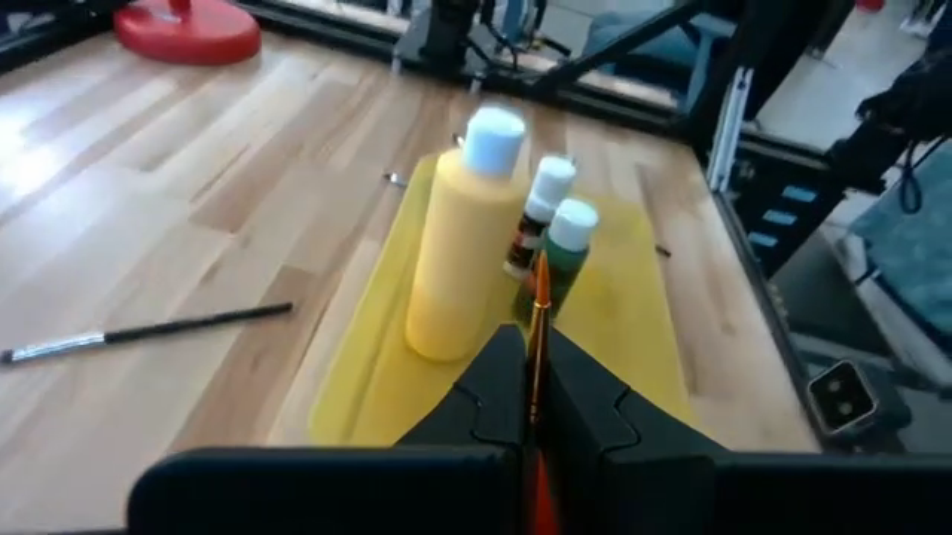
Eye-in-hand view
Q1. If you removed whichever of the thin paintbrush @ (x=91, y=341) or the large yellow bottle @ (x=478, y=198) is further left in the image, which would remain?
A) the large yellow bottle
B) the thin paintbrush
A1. A

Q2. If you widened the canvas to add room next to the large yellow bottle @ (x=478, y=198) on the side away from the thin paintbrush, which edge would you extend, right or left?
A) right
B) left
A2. A

